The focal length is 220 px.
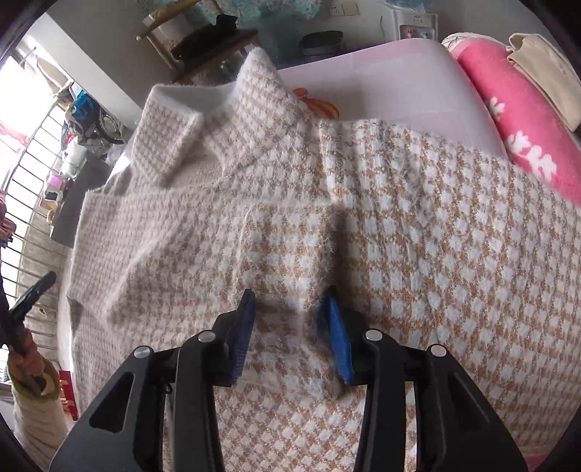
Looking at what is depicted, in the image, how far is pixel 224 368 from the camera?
6.5cm

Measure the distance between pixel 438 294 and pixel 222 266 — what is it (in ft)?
0.441

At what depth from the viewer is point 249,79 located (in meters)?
0.162

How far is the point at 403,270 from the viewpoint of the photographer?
10.8 cm

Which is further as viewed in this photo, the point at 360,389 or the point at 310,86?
the point at 310,86

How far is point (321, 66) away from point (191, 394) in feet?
1.165

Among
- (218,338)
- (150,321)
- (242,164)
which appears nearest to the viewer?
(218,338)

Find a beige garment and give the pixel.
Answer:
[545,73]

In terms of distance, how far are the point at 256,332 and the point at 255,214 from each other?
2.73 inches

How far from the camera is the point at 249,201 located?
0.155 metres

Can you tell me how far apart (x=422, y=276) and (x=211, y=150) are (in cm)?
19.8

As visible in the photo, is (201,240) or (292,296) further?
(201,240)

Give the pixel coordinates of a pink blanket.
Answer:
(516, 120)

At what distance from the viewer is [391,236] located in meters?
0.115

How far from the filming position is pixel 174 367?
64 mm

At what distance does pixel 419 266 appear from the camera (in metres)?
0.107

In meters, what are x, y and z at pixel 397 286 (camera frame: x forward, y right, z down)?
(0.107, 0.058, 0.024)

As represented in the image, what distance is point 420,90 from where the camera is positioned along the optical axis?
0.522ft

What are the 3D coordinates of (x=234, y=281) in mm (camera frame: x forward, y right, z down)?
(132, -33, 25)
